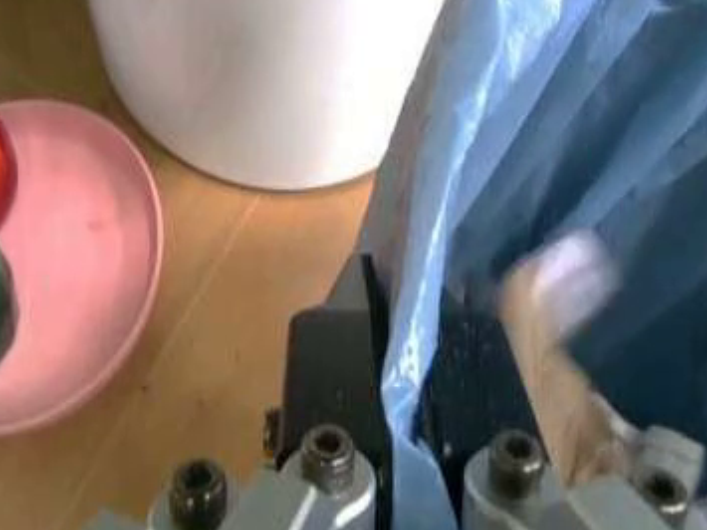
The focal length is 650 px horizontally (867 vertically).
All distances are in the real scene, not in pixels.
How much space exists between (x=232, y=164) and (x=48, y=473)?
220 mm

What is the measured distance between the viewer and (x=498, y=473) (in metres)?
0.090

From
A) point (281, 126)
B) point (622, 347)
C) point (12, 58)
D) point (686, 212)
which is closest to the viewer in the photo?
point (686, 212)

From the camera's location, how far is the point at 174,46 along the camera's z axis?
1.501 feet

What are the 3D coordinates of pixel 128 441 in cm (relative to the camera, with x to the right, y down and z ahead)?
(-15.9, 9.4, 44.9)

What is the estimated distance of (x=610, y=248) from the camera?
22.8 centimetres

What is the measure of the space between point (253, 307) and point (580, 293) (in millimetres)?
319

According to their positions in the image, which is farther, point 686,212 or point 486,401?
point 686,212

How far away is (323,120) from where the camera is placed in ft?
1.613

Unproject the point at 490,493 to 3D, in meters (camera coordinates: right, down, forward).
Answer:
(0.019, 0.024, 0.090)

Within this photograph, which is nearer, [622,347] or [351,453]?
[351,453]

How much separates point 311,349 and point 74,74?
0.524m

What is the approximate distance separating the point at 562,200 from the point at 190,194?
14.83 inches

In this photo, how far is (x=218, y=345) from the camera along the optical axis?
1.598ft

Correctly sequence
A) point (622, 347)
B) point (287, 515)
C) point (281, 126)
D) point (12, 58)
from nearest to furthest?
point (287, 515), point (622, 347), point (281, 126), point (12, 58)

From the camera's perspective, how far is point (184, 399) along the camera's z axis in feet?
1.530

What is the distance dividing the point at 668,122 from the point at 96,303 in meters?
0.398

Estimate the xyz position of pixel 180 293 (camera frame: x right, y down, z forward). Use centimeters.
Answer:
(-13.5, 1.7, 49.9)

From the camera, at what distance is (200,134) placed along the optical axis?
0.508 metres

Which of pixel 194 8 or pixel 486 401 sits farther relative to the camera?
pixel 194 8

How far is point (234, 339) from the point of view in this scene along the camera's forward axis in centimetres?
49.1

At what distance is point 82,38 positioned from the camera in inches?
22.63

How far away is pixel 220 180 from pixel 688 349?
388 millimetres
